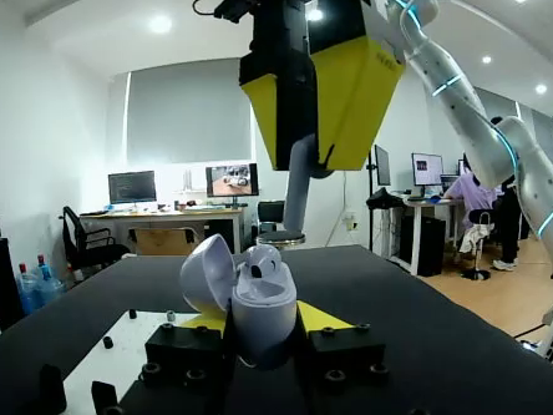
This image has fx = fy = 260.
### At which pixel can you see the case, and how far away, in meters? (Use "absent" if it's out of view.)
x=254, y=297, 0.1 m

